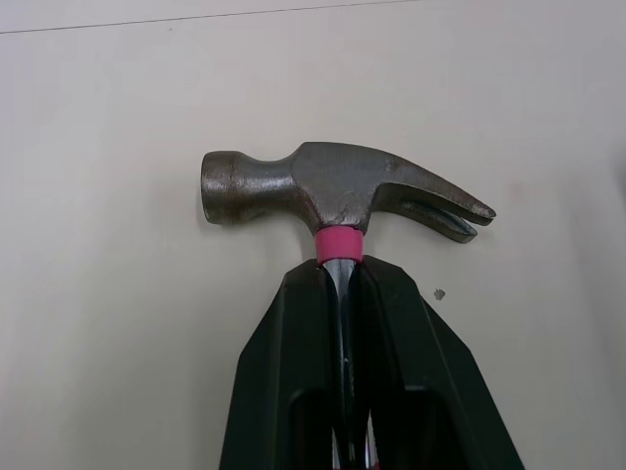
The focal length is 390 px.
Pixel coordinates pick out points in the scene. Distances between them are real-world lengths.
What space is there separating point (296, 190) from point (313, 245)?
0.016m

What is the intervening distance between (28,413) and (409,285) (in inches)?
3.75

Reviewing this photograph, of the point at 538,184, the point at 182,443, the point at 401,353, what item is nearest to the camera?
the point at 401,353

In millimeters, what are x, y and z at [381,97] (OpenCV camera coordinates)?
(23, -45, 128)

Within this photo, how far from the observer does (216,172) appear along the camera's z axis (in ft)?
0.342

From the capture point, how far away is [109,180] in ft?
0.393

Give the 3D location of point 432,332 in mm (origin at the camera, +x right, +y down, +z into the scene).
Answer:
(20, 17, 67)

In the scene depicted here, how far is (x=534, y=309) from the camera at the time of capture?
100mm

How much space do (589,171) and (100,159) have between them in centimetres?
15.1

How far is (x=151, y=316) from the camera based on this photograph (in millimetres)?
101

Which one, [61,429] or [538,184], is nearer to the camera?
[61,429]

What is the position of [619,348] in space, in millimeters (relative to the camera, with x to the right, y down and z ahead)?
(76, 28, 95)

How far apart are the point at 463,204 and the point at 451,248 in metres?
0.012

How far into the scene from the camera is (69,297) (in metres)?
0.104

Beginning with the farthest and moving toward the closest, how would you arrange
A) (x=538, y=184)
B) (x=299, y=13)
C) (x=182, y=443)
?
(x=299, y=13), (x=538, y=184), (x=182, y=443)

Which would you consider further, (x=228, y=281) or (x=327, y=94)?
(x=327, y=94)

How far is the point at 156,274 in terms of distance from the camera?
0.106 metres

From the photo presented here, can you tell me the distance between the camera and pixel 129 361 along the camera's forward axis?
9.6 cm

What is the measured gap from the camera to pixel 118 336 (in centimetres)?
9.9

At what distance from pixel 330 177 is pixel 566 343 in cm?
7.2

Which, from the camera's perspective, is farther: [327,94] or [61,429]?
[327,94]

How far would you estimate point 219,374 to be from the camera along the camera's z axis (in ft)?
0.307

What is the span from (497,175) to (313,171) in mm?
56
